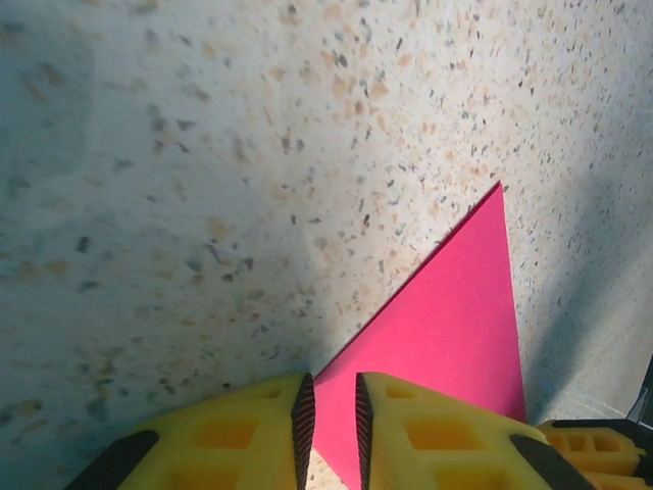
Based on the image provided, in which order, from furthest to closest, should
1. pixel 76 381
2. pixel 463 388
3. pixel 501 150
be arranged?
1. pixel 463 388
2. pixel 501 150
3. pixel 76 381

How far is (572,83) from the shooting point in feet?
0.467

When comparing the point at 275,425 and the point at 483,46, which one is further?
the point at 483,46

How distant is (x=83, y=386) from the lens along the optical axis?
61 millimetres

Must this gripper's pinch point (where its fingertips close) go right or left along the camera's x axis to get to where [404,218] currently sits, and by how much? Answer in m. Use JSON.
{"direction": "right", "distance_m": 0.018}

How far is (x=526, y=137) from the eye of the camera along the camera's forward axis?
5.15 inches

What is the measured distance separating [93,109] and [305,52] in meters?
0.036

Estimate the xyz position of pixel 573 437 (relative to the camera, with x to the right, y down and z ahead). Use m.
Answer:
(0.128, 0.100, 0.203)

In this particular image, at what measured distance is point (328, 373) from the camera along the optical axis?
0.321ft

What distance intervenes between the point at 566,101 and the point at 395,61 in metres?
0.095

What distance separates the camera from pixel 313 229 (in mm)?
82

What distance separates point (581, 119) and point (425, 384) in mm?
120

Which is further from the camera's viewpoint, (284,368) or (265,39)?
(284,368)

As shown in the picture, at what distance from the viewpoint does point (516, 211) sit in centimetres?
14.1

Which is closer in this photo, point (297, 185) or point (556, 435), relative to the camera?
point (297, 185)

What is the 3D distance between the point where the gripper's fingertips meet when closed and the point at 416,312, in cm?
3.7

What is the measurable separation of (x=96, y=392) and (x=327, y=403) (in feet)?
0.183

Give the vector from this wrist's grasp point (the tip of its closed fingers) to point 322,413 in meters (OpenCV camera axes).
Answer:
(-0.002, 0.009, 0.008)

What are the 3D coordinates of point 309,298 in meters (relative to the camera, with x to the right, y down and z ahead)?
(-0.004, 0.012, 0.087)

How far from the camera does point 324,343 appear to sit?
9.4 cm

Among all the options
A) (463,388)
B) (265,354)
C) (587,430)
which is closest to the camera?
(265,354)

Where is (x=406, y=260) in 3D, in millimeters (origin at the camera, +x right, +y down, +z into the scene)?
(21, 4, 106)

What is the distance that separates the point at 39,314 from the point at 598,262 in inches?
10.33

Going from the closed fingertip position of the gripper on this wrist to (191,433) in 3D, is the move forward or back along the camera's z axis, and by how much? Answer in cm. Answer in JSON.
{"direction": "back", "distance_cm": 2.9}

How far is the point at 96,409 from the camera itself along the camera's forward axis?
0.207 ft

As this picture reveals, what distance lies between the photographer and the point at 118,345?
0.206 ft

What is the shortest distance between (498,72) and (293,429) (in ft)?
0.344
